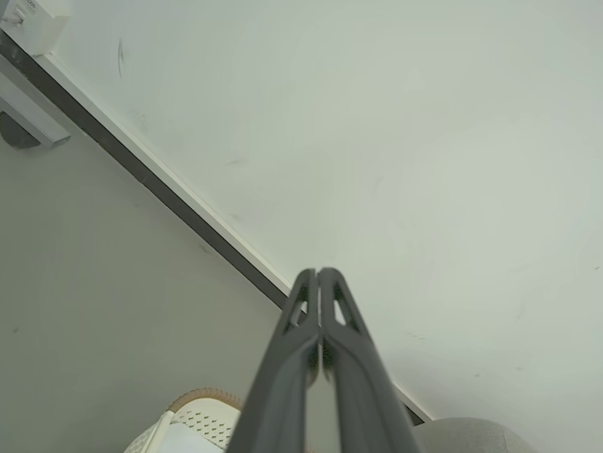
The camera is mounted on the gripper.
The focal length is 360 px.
The depth of the spot at pixel (233, 170) exceeds that of the white wall located at (498, 154) by 4.1 inches.
The distance of the spot at pixel (398, 233) from the white wall located at (498, 154) is about 8.8 inches.
The spot at pixel (470, 272) is at a depth of 27.9 inches.
The distance between the camera and the spot at pixel (398, 233) comes out to 27.6 inches.
A straight line from the spot at pixel (586, 451) to the spot at pixel (470, 272) would be 28.6 inches long.
The camera sees the spot at pixel (412, 403) at a depth of 35.6 inches.
Between the spot at pixel (584, 293) and the spot at pixel (586, 451), the one that lies farther from the camera is the spot at pixel (586, 451).
In camera coordinates, the spot at pixel (454, 80) has a depth of 22.1 inches.
